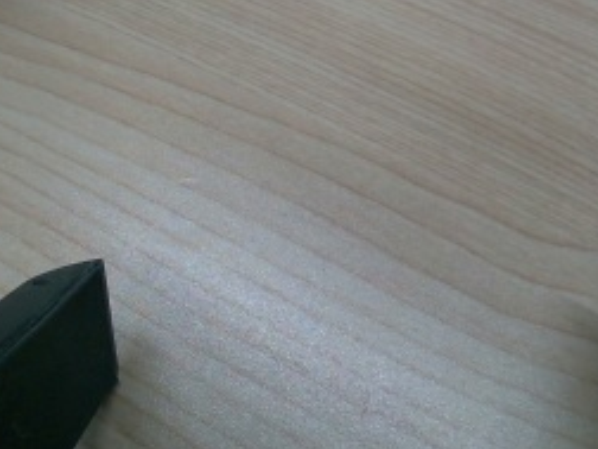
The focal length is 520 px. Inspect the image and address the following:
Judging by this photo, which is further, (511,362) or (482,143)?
(482,143)

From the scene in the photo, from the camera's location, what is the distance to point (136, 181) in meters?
0.153

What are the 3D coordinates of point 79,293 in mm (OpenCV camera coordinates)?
(-36, 11, 84)

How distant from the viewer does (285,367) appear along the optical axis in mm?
127

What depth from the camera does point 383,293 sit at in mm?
135

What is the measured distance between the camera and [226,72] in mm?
171

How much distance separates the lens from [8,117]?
6.48 inches

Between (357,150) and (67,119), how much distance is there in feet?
0.296

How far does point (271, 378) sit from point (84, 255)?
0.205 feet

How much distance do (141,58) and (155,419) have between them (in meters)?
0.115

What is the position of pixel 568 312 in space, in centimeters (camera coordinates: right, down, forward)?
(7.0, 2.3, 13.1)

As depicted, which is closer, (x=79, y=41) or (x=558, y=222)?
(x=558, y=222)

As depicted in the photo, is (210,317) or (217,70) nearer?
(210,317)

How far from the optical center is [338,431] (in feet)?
0.394

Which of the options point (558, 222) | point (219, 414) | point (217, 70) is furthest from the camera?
point (217, 70)

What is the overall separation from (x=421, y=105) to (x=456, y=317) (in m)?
0.069

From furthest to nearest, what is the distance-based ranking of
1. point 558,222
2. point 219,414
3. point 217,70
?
point 217,70, point 558,222, point 219,414

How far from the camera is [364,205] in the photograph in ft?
0.483

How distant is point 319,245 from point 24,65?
0.117 m

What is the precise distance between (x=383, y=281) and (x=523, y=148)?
62 millimetres

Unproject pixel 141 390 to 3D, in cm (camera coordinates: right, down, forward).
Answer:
(-3.9, 4.1, 12.6)

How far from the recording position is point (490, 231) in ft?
0.467

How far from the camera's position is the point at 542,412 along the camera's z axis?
4.74 inches
